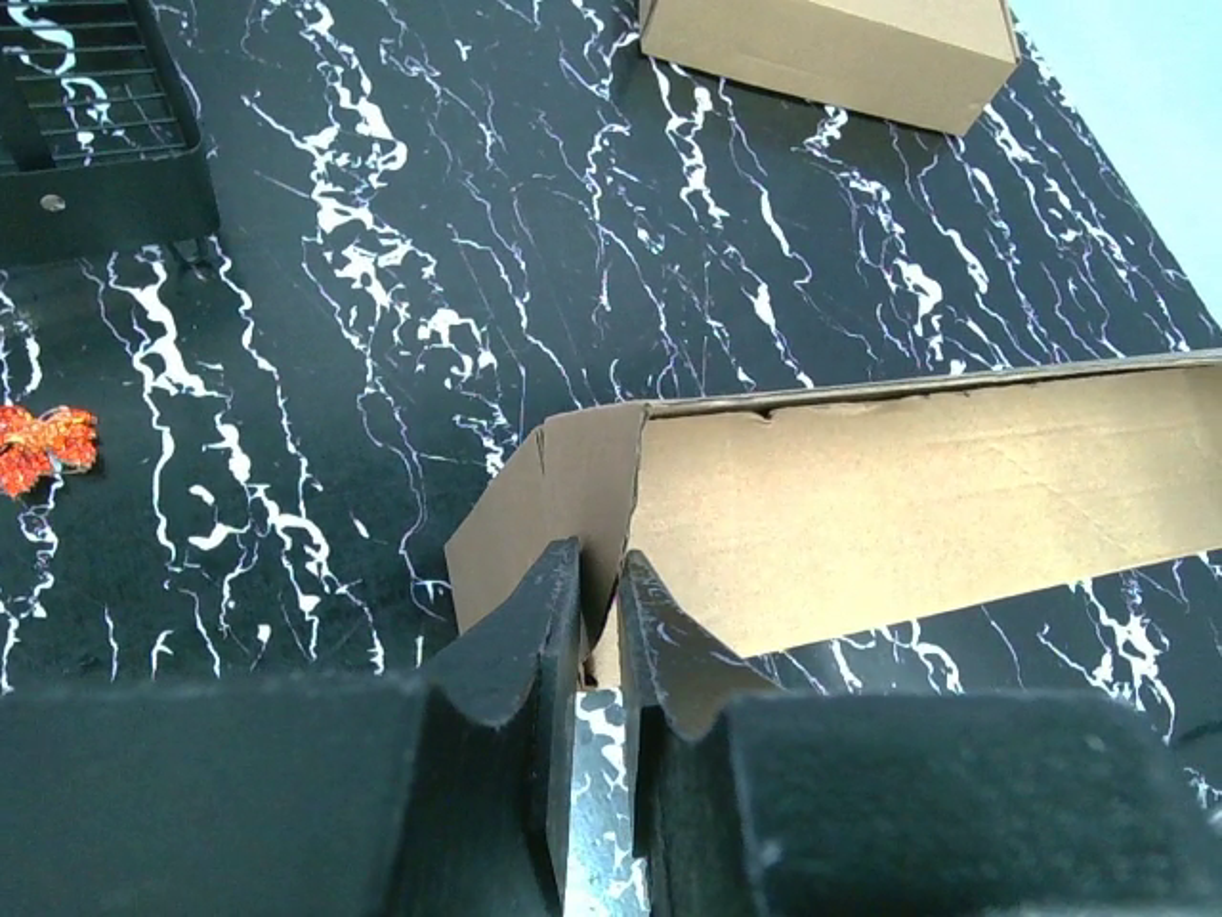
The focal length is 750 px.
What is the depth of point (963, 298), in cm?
50.1
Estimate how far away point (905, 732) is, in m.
0.030
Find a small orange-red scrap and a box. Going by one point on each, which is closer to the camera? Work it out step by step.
Small orange-red scrap: at (41, 447), depth ≈ 30.7 cm
Box: at (913, 62), depth ≈ 50.6 cm
Compare the depths: 30.7 < 50.6
Answer: small orange-red scrap
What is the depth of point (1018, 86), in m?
0.610
